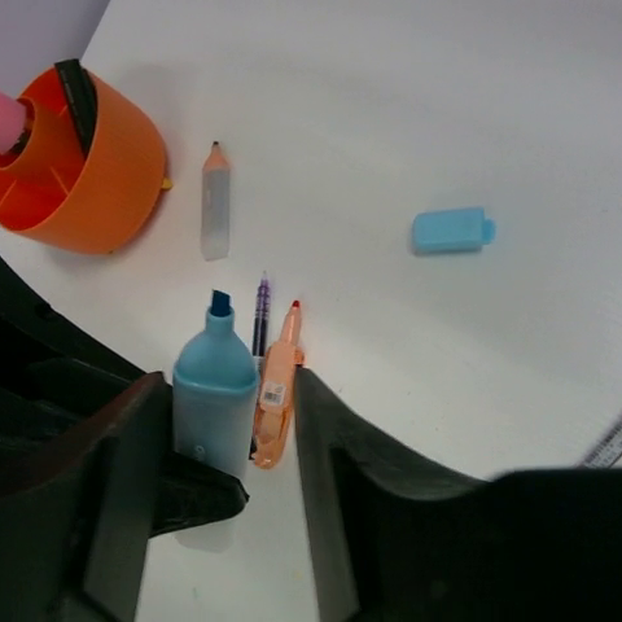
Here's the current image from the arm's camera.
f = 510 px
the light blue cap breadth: 2.5 centimeters
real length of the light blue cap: 4.6 centimeters
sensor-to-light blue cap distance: 30.0 centimeters
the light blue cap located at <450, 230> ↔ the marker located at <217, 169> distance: 20.2 centimeters
